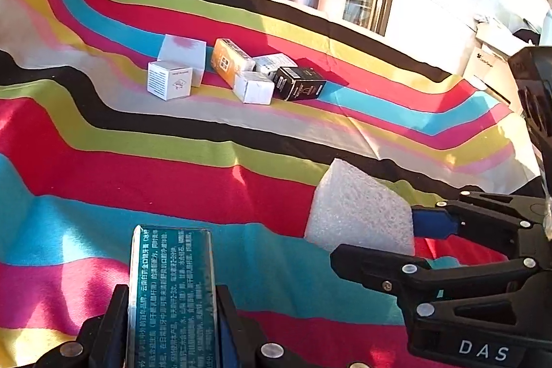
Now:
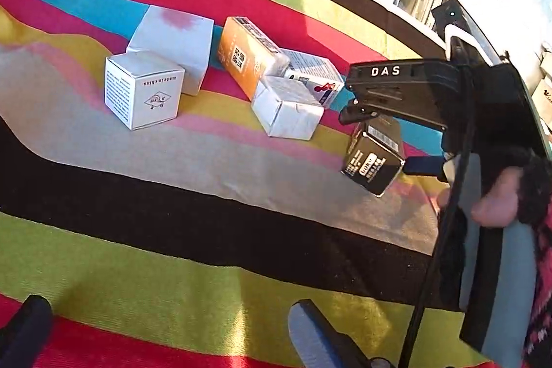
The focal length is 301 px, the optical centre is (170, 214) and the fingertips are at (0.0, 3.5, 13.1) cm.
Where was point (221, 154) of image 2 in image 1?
[217, 109]
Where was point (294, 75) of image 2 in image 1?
[258, 70]
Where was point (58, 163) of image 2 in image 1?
[127, 112]
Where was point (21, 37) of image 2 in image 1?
[90, 51]
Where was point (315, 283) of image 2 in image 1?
[274, 151]
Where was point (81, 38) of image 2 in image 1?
[123, 57]
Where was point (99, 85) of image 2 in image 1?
[141, 81]
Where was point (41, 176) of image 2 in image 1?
[118, 117]
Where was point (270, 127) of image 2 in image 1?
[243, 97]
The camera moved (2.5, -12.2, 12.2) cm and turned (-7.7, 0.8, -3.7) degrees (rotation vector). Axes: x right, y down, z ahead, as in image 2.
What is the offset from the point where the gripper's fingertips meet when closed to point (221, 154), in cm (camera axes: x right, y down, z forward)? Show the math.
Same point in image 1: (217, 109)
Lens distortion: too large to triangulate
Depth by eye ≈ 19.1 cm
Right of the camera = (x - centre x) * depth / focal length = (221 - 170) * 19.1 / 301 = 3.2 cm
Down from the camera = (y - centre y) * depth / focal length = (154 - 214) * 19.1 / 301 = -3.8 cm
Offset = (right, down, depth) - fingertips = (3.2, -3.8, 19.1) - (0.0, 3.5, 13.1) = (3.2, -7.3, 6.0) cm
Is that point where the fingertips would close? no
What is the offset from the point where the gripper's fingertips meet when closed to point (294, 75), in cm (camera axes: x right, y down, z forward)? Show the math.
Same point in image 1: (258, 70)
Lens distortion: too large to triangulate
Depth by eye ≈ 22.1 cm
Right of the camera ≈ 10.5 cm
Down from the camera ≈ -11.8 cm
Offset = (right, down, depth) - fingertips = (10.5, -11.8, 22.1) - (0.0, 3.5, 13.1) = (10.5, -15.3, 9.0) cm
Is that point where the fingertips would close? no
